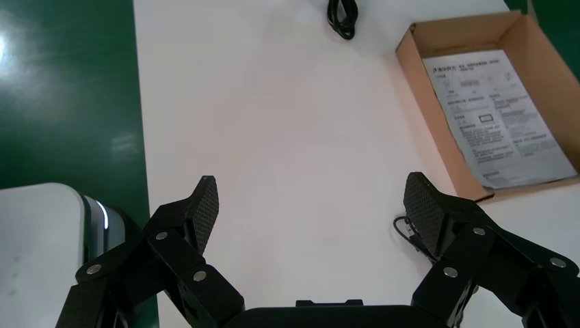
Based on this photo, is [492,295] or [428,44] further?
[428,44]

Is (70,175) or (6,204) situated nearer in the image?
(6,204)

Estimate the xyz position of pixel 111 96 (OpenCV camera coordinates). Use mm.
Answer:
(-685, -272, 1125)

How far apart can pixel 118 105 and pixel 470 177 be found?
1182 mm

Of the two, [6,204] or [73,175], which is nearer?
[6,204]

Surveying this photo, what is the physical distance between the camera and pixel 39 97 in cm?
109.5

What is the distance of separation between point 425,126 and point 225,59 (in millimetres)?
282

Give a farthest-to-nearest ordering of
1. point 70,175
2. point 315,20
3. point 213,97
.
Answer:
point 70,175
point 315,20
point 213,97

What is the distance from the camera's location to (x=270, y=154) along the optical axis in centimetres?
35.8

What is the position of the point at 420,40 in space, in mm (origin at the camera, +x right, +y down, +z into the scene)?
(181, -178, 416)

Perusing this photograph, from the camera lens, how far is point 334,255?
0.325m

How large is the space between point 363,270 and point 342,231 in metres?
0.047

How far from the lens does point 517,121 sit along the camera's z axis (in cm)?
41.8

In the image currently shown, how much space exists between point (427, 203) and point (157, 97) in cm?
34.4

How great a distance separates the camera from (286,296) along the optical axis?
0.305 m

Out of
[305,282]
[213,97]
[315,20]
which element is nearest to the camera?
[305,282]

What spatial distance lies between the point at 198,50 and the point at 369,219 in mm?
310

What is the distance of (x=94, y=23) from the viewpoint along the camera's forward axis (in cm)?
123.4

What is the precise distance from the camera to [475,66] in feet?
1.461

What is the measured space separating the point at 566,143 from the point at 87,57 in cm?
147.2

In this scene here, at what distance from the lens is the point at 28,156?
1.018 meters

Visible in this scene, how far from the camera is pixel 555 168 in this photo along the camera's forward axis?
0.396 m

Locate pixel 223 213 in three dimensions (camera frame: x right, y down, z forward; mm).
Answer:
(-75, 51, 327)
